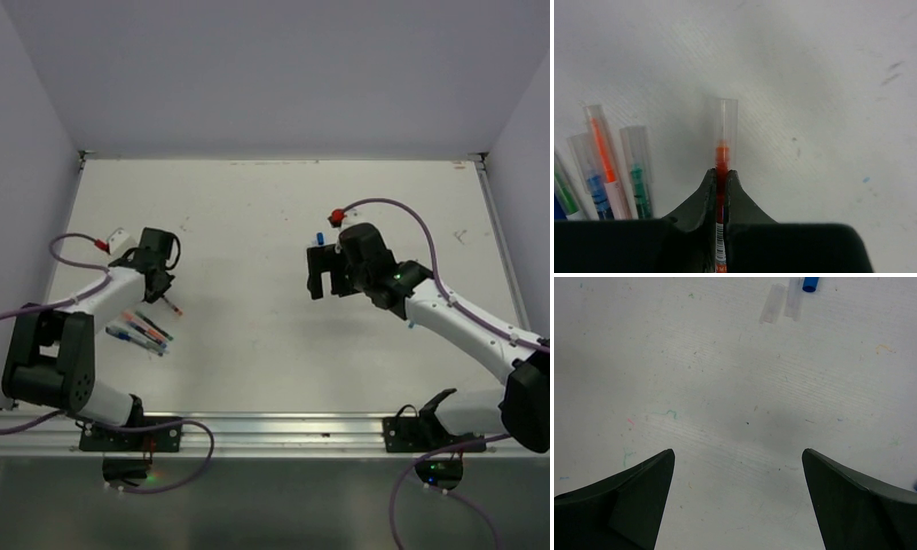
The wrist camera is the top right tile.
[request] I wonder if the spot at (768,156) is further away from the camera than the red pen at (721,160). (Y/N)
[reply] Y
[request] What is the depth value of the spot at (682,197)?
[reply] 17.1 centimeters
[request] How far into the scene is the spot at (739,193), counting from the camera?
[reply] 10.0 centimeters
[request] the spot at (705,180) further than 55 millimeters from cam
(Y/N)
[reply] Y
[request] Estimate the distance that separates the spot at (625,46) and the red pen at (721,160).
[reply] 9.9 centimeters
